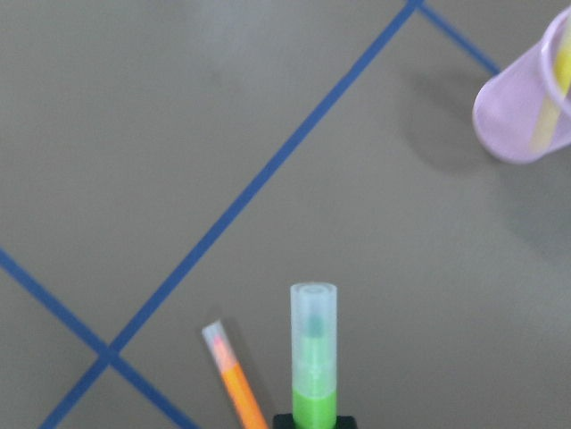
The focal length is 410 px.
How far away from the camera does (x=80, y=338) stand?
0.339 m

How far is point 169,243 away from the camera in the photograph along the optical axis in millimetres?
359

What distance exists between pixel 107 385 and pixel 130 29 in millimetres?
318

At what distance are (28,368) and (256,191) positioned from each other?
0.235 metres

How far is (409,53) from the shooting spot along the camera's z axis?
1.345 ft

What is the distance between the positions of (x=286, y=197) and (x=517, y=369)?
0.255 metres

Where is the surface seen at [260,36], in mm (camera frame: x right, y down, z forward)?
(-25, -174, 401)

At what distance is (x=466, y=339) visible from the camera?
0.365m

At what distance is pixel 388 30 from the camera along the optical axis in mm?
412

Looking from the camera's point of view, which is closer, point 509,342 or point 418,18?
point 509,342

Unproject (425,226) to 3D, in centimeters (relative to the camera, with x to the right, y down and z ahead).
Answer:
(12.8, 0.9, 37.9)

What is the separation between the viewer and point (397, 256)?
372 millimetres

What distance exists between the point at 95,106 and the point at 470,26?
376mm

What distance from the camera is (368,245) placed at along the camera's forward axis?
372mm

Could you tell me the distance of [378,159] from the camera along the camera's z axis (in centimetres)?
38.7

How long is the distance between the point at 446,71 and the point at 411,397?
1.006 feet

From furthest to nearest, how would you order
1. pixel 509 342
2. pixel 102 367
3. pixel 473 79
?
pixel 473 79
pixel 509 342
pixel 102 367

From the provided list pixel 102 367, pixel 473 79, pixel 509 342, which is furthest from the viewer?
pixel 473 79

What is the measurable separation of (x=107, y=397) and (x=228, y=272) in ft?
0.453

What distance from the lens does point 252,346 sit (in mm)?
349

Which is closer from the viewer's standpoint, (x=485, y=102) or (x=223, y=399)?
(x=223, y=399)

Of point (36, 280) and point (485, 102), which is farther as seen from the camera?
point (485, 102)

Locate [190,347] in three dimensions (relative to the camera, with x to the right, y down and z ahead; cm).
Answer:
(-7.9, 10.9, 34.5)
